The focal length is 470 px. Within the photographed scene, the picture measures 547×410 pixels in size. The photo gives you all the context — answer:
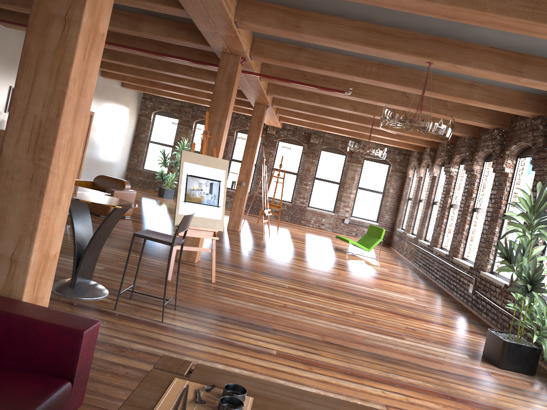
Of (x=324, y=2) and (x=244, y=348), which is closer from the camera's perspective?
(x=244, y=348)

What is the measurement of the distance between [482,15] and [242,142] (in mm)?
12827

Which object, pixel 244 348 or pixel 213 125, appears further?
pixel 213 125

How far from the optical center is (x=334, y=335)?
4.97 metres

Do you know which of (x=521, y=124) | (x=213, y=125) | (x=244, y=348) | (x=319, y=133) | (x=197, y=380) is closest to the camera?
(x=197, y=380)

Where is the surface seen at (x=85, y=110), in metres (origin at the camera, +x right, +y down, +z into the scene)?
(-1.07, -0.41, 2.69)

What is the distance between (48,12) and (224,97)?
14.5 ft

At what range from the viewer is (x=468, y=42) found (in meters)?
5.18

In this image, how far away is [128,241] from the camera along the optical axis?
738 centimetres

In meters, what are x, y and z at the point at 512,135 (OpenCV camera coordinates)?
(3.94, -0.78, 7.82)

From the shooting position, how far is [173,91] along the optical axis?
1286 centimetres

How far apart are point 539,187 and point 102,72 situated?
11.3m

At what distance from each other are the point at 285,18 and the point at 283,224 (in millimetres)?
10628

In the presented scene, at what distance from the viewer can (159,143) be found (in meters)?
16.5

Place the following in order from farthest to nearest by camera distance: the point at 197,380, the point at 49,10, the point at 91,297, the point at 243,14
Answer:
the point at 243,14, the point at 91,297, the point at 49,10, the point at 197,380

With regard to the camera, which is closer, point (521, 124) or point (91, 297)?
point (91, 297)

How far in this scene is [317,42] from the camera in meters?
5.50

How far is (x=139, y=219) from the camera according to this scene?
9.77 m

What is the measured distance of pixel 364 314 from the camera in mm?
6135

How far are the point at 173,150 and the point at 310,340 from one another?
41.5 ft

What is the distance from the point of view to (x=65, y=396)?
2.17 meters

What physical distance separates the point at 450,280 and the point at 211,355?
6.83 meters

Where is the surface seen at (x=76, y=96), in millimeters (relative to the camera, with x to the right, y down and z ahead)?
(-1066, -470, 2563)
